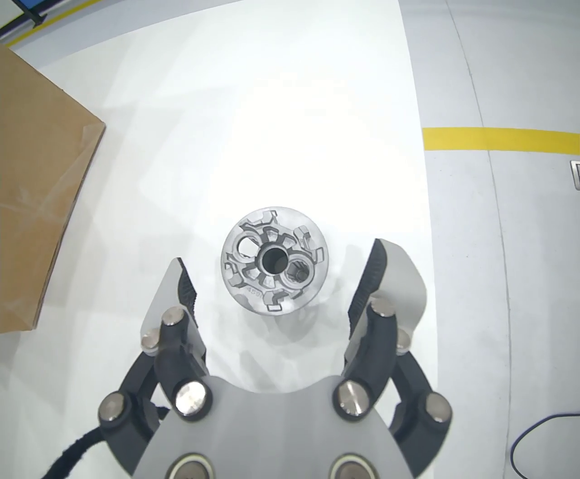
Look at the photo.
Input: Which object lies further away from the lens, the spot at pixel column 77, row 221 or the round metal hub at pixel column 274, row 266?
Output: Looks like the spot at pixel column 77, row 221.
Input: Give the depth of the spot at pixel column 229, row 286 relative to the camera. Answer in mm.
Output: Roughly 113 millimetres.
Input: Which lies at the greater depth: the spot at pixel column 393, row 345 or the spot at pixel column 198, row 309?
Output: the spot at pixel column 198, row 309
